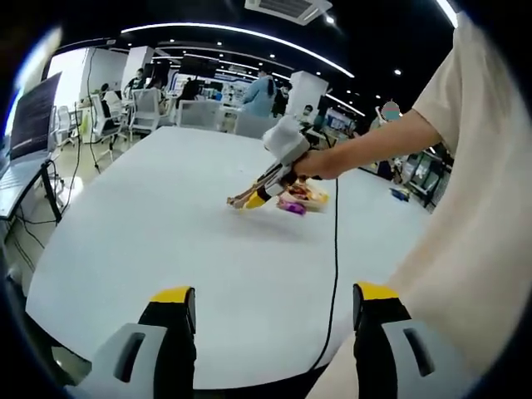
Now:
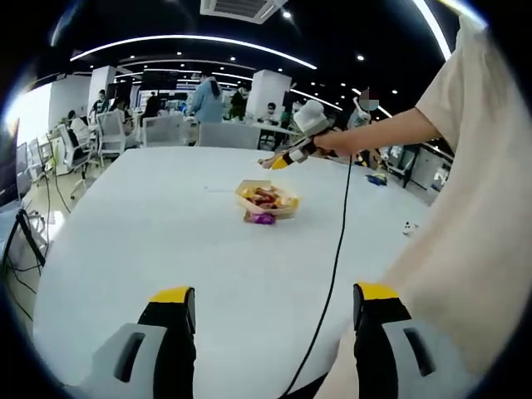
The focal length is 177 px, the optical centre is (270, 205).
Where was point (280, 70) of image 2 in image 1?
[318, 73]
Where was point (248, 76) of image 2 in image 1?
[286, 75]
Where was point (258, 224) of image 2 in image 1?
[289, 212]
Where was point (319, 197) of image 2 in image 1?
[346, 199]
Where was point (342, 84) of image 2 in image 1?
[377, 96]
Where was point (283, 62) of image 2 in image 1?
[321, 66]
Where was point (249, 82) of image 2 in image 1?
[287, 81]
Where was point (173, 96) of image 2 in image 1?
[208, 85]
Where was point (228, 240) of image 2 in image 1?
[260, 221]
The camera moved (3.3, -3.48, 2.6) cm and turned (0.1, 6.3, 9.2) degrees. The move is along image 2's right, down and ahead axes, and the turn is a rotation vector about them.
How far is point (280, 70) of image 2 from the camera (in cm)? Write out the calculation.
In image 1: (318, 73)
Lens distortion: too large to triangulate
Depth ~ 445.4 cm
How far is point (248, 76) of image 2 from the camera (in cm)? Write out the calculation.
In image 1: (286, 75)
Lens distortion: too large to triangulate
Depth ~ 501.8 cm
